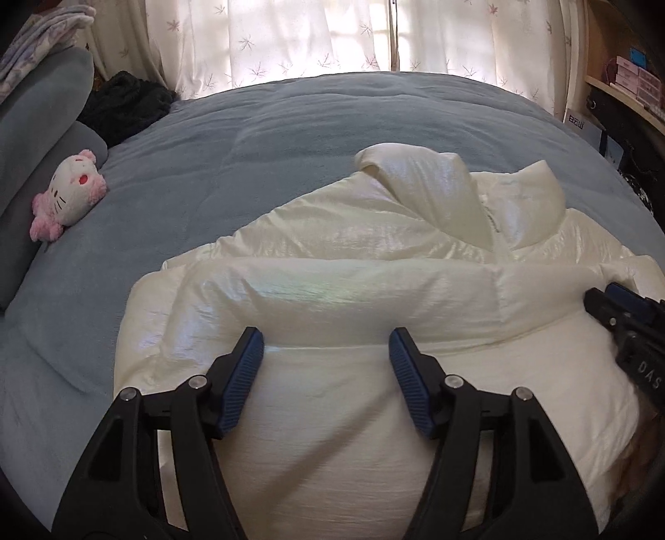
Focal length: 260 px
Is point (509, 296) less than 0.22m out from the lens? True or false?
True
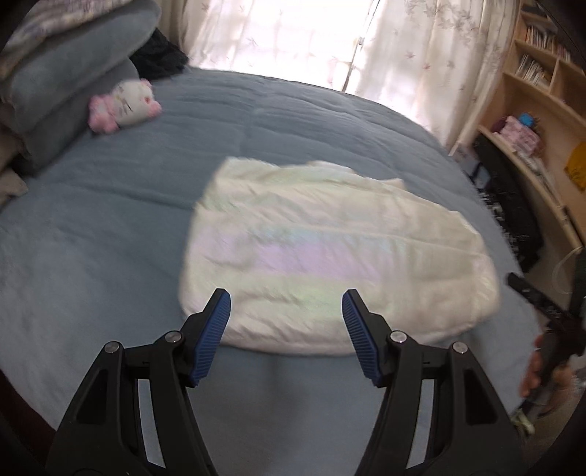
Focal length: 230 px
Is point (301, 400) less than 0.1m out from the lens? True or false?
False
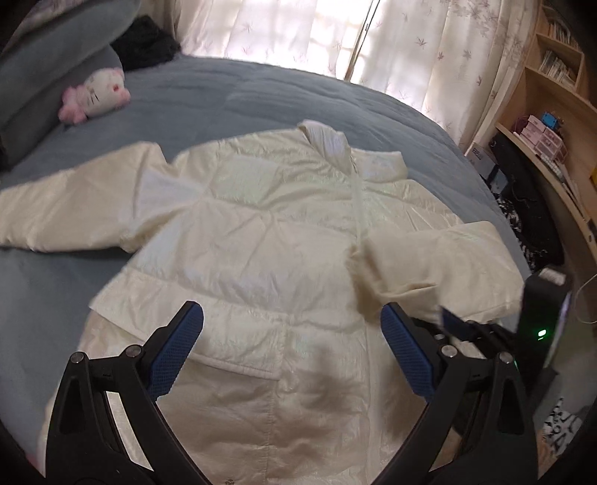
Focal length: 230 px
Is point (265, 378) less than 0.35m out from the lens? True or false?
True
